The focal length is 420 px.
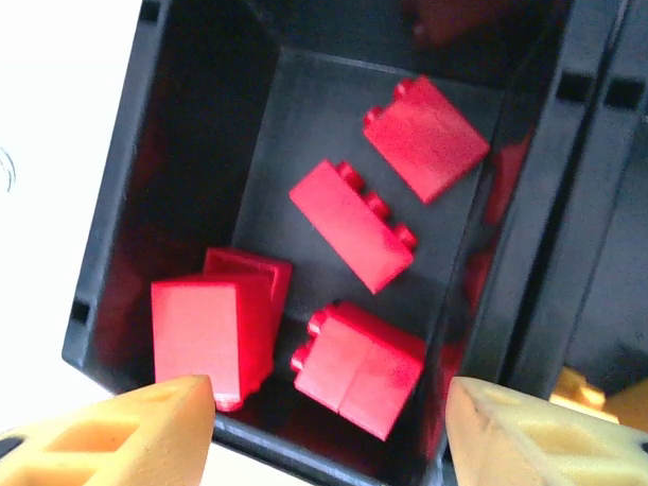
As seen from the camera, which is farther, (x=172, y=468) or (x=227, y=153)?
(x=227, y=153)

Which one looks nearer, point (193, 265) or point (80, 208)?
point (193, 265)

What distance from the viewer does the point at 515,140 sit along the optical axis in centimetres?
11.5

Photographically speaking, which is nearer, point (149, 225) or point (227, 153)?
point (149, 225)

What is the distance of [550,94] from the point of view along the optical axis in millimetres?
94

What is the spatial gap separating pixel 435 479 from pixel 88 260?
0.113m

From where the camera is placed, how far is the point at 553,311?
0.094m

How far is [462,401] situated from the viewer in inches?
3.32

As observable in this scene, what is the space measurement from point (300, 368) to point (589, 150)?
11.5cm

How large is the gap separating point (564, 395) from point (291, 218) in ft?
0.404

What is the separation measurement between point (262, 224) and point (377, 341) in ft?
0.249

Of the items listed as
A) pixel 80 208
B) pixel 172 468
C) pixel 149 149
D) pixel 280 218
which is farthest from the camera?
pixel 80 208

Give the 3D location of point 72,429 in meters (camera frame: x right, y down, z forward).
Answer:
(-0.041, 0.031, 0.068)

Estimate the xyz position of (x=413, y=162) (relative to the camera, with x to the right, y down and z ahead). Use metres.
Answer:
(0.034, -0.031, 0.160)

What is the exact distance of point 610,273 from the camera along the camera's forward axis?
0.517 ft

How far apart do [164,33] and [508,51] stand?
10.7 centimetres

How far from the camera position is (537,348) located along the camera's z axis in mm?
94

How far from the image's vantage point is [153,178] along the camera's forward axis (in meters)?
0.131

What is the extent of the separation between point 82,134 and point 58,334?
10.7cm

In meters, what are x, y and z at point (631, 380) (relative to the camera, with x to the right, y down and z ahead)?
(0.117, 0.052, 0.156)

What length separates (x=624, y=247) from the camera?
157 millimetres

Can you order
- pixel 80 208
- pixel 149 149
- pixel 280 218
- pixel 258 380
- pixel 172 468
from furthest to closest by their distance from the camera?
pixel 80 208, pixel 280 218, pixel 258 380, pixel 149 149, pixel 172 468

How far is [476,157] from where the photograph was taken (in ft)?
0.508
